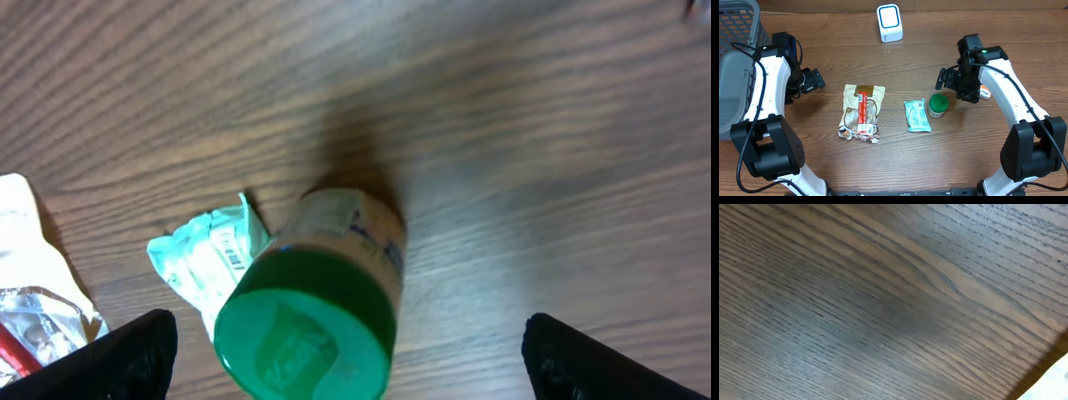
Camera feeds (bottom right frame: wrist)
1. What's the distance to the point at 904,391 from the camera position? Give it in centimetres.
21.2
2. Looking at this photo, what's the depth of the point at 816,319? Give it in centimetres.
19.4
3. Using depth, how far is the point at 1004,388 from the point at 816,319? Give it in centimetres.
14.1
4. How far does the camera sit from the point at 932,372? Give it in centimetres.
20.6
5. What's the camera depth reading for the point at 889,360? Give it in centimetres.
20.4
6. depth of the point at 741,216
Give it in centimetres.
17.3
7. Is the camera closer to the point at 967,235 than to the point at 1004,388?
Yes.
